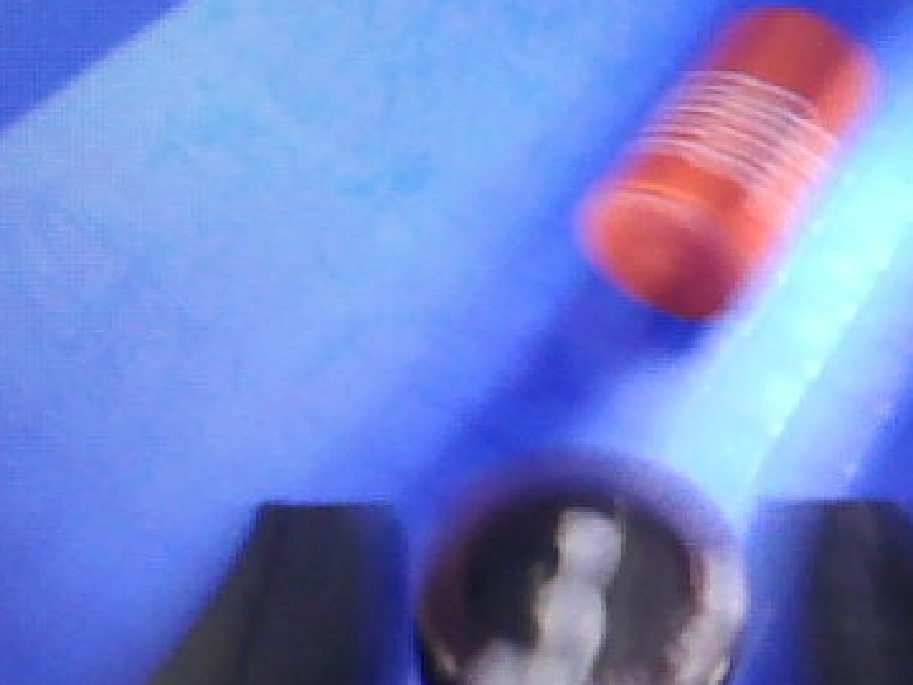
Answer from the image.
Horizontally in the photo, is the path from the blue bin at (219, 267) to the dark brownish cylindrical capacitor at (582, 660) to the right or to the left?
right

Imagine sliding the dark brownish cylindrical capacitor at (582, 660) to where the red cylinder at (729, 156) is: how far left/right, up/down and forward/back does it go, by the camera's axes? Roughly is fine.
right by 4 centimetres, up by 6 centimetres, forward by 20 centimetres

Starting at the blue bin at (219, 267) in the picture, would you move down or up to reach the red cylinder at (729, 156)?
up

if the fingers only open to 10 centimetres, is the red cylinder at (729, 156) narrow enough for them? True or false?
true

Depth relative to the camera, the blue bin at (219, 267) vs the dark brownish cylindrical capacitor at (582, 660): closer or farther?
farther

